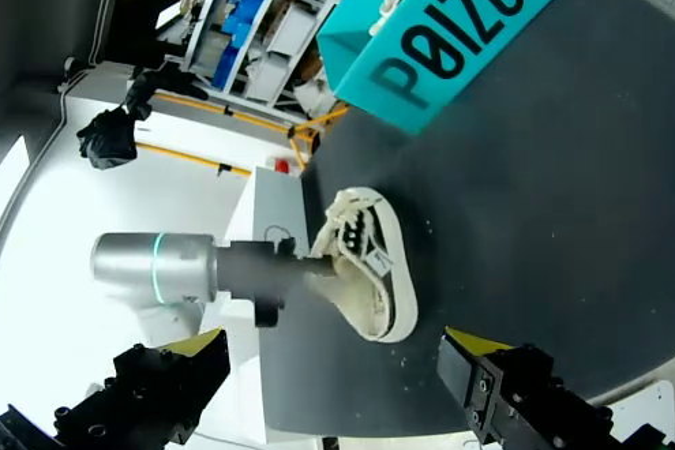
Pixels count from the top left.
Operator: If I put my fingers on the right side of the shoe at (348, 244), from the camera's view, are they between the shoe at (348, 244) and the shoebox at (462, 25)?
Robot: yes
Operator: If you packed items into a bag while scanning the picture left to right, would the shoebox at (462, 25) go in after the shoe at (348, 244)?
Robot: yes
